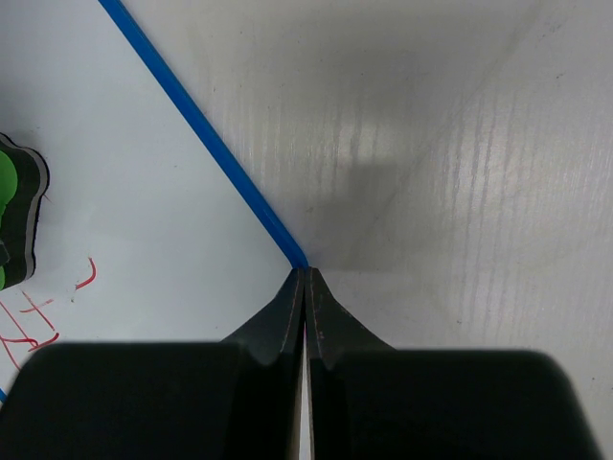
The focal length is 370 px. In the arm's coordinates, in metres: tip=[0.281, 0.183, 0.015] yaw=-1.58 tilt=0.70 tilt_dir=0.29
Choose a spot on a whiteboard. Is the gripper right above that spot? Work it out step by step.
Whiteboard: pixel (124, 201)
Going straight down, the gripper lands at: (309, 273)
Gap right in the image ≈ -0.086 m
Gap up in the image ≈ 0.028 m
Image right, in the arm's axes = (cos(yaw), sin(yaw)) = (cos(-1.58), sin(-1.58)) = (-0.009, -1.000)
Image up, in the arm's axes = (-sin(yaw), cos(yaw)) = (1.000, -0.009)
Move = gap right × image right + gap up × image up = -0.086 × (-0.009, -1.000) + 0.028 × (1.000, -0.009) = (0.029, 0.086) m
New position = tip + move = (0.281, 0.183) + (0.029, 0.086) = (0.310, 0.269) m
Distance to move = √(0.029² + 0.086²) = 0.091 m
Lined up (within 0.02 m)? 0.091 ≥ 0.02, so no
